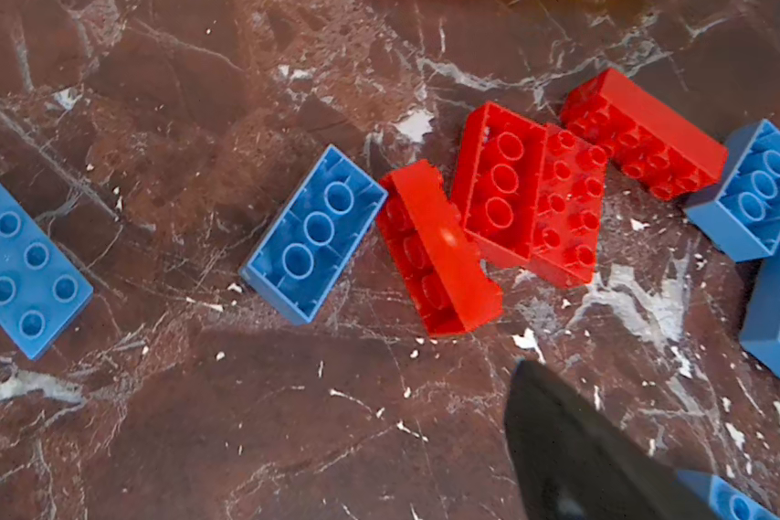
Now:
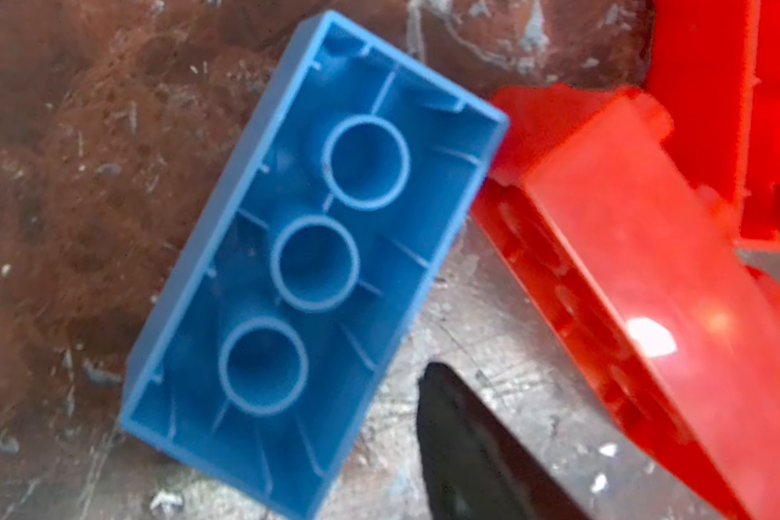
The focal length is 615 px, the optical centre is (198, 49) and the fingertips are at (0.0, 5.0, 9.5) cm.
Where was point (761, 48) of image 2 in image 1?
[482, 176]
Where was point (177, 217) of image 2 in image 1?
[265, 179]
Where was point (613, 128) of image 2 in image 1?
[426, 172]
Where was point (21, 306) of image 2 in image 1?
[199, 189]
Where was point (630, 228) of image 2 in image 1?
[426, 200]
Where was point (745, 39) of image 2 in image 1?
[473, 167]
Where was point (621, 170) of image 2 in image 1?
[425, 181]
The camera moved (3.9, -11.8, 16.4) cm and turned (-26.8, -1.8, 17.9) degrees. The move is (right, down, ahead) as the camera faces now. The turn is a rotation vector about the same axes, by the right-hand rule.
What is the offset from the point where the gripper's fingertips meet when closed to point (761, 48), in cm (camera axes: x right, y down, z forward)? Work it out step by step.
Match in image 1: (482, 176)
Lens distortion: small, but non-square pixels can throw off triangulation
Depth by eye: about 10.0 cm
Right of the camera = (x - centre x) * depth / focal length = (761 - 198) * 10.0 / 615 = 9.2 cm
Down from the camera = (y - centre y) * depth / focal length = (48 - 49) * 10.0 / 615 = 0.0 cm
From the fingertips = (right, down, depth) - fingertips = (9.2, 0.0, 10.0) - (0.0, 5.0, 9.5) = (9.2, -5.0, 0.5) cm
Would the fingertips close on that exact spot? no
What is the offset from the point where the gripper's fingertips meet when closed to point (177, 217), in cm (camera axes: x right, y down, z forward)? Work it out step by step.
Match in image 1: (265, 179)
Lens distortion: small
With the camera's turn undone = (265, 179) rotated by (26.8, 1.8, -17.9) degrees = (278, -141)
Parallax in y = -141 - 217 = -358 px
Pixels from centre = -141 - 49 = -190 px
Depth = (focal length * move down - pixels from centre * move ahead) / parallax = (615 * (-11.8) - (-190) * 16.4) / (-358) = (-7257 - (-3116)) / (-358) = -4141 / (-358) = 11.6 cm
Right of the camera: about -0.4 cm
Down from the camera: about 3.0 cm
From the fingertips = (right, down, depth) - fingertips = (-0.4, 3.0, 11.6) - (0.0, 5.0, 9.5) = (-0.4, -2.0, 2.1) cm
Would the fingertips close on that exact spot? no
